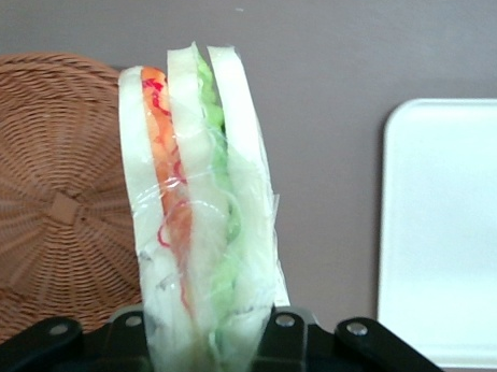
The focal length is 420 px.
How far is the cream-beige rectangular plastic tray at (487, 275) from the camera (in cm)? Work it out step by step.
Actual size ~ 26.7 cm
Edges: (486, 100), (486, 367)
Apparent size = 367 - 100 = 267 px
Distance = focal length * actual size / apparent size = 420 * 26.7 / 267 = 42.0 cm
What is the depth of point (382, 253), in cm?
41.0
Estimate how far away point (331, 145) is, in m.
0.41
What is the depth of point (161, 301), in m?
0.11
